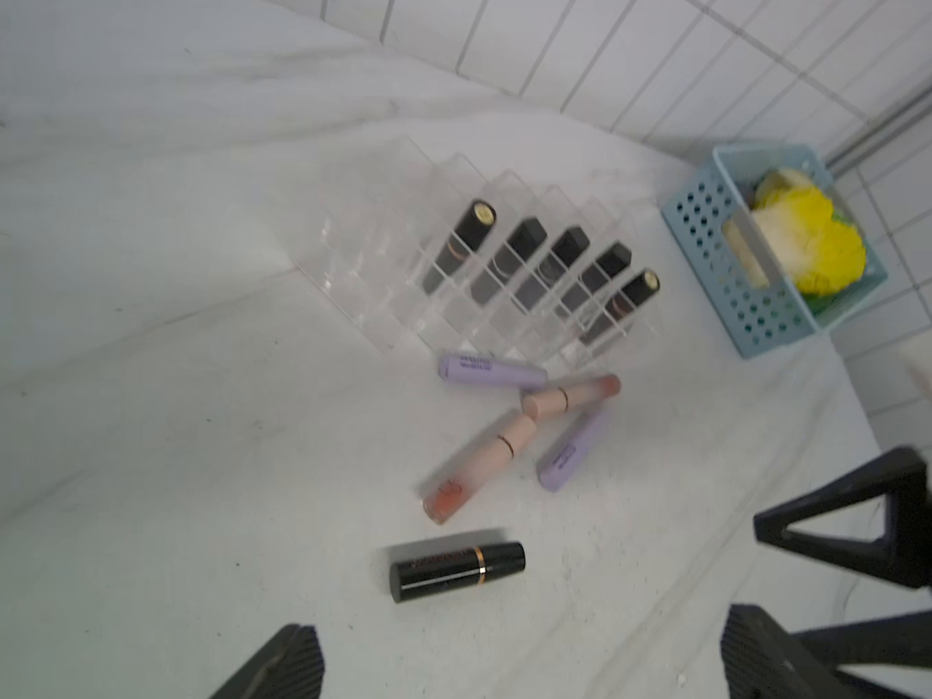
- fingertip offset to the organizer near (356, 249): Left by 94 mm, up by 20 mm and forward by 255 mm.
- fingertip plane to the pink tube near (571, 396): 247 mm.
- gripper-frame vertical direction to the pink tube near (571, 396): Down.
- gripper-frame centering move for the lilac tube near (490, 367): Left by 3 mm and down by 53 mm.
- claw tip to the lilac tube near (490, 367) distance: 238 mm.
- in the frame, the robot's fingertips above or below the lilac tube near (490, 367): Below.
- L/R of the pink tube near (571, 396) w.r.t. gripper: Right.
